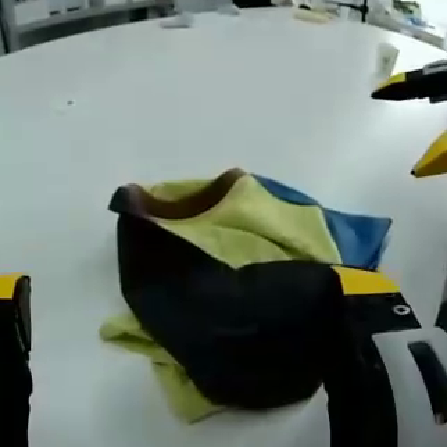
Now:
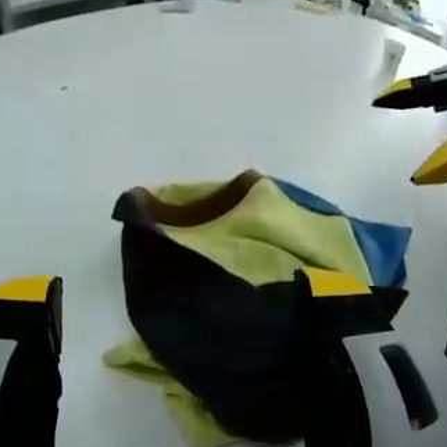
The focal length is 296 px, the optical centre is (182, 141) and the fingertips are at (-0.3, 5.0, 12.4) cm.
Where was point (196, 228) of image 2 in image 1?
[186, 220]
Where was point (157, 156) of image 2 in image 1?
[154, 159]
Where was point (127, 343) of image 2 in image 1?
[119, 318]
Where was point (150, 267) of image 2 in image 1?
[143, 252]
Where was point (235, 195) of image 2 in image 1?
[219, 190]
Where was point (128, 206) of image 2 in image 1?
[122, 199]
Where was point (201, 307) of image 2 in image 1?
[189, 288]
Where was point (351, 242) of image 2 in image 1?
[323, 229]
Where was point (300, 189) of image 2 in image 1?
[280, 184]
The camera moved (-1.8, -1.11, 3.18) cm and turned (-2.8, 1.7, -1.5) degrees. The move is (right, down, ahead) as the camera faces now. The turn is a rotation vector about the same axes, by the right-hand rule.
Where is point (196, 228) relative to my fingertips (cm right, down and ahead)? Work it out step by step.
Match in image 1: (186, 220)
Lens distortion: small
Corrected for the turn = (186, 220) rotated by (2.8, -1.7, 1.5) degrees = (175, 205)
Parallax in y = 205 - 228 = -23 px
Pixels from centre = 205 - 141 = 64 px
Depth = (focal length × move down - pixels from centre × move ahead) / parallax = (296 × (-1.11) - 64 × 3.18) / (-23) = (-328.56 - 203.52) / (-23) = -532.08 / (-23) = 23.1 cm
Right of the camera ≈ 1.1 cm
Down from the camera ≈ 7.1 cm
Offset = (right, down, depth) - fingertips = (1.1, 7.1, 23.1) - (-0.3, 5.0, 12.4) = (1.4, 2.1, 10.7) cm
Would closing now pinch that exact spot? no
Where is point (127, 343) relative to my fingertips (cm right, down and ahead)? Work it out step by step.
Match in image 1: (119, 318)
Lens distortion: too large to triangulate
Estimated depth ≈ 15.2 cm
Right of the camera ≈ -3.5 cm
Down from the camera ≈ 12.8 cm
Offset = (right, down, depth) - fingertips = (-3.5, 12.8, 15.2) - (-0.3, 5.0, 12.4) = (-3.2, 7.8, 2.8) cm
Would closing now pinch that exact spot? no
